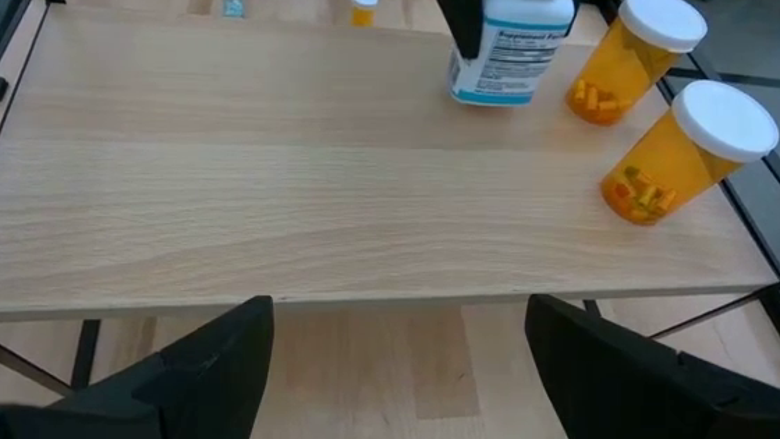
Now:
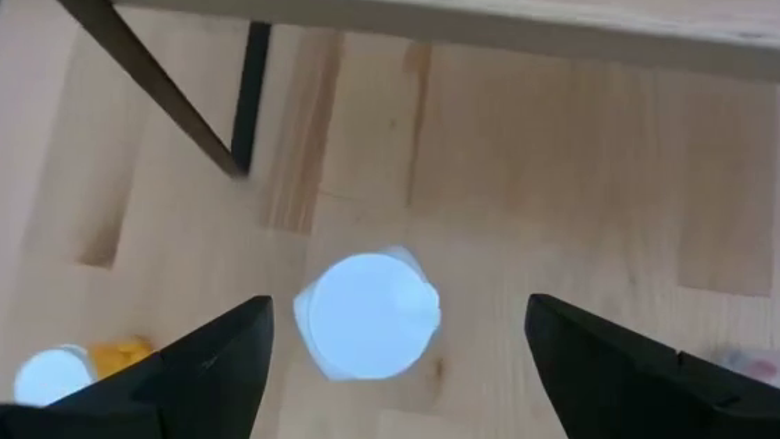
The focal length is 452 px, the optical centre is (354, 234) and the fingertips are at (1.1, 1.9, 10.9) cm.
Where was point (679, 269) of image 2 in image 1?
[416, 407]
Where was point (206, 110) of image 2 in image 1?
[48, 364]
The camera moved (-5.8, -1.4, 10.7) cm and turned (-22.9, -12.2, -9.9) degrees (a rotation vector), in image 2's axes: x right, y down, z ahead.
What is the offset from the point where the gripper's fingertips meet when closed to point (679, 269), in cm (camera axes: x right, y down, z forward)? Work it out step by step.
Match in image 1: (416, 407)
Lens distortion: small
Corrected for the turn = (416, 407) rotated by (22.9, 12.2, 9.9) degrees = (496, 238)
Disparity in x = 496 − 679 = -183 px
Pixels from centre = 496 − 354 = 142 px
Depth = (focal length × move right − pixels from centre × move ahead) / disparity = (452 × (-5.8) − 142 × 10.7) / (-183) = (-2621.6 − 1519.4) / (-183) = -4141 / (-183) = 22.6 cm
Right of the camera ≈ 16.4 cm
Down from the camera ≈ 1.8 cm
From the fingertips = (right, down, depth) − fingertips = (16.4, 1.8, 22.6) − (1.1, 1.9, 10.9) = (15.3, -0.1, 11.7) cm
Between the fingers? no
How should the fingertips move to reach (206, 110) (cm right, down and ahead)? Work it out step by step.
Match in image 1: (48, 364)
Lens distortion: small, but the point shifts too little to triangulate reliably
Estimated depth ≈ 22.9 cm
Right of the camera = (x − centre x) × depth / focal length = (206 − 354) × 22.9 / 452 = -7.5 cm
Down from the camera = (y − centre y) × depth / focal length = (110 − 234) × 22.9 / 452 = -6.3 cm
From the fingertips = (right, down, depth) − fingertips = (-7.5, -6.3, 22.9) − (1.1, 1.9, 10.9) = (-8.6, -8.2, 12.0) cm
Between the fingers? no
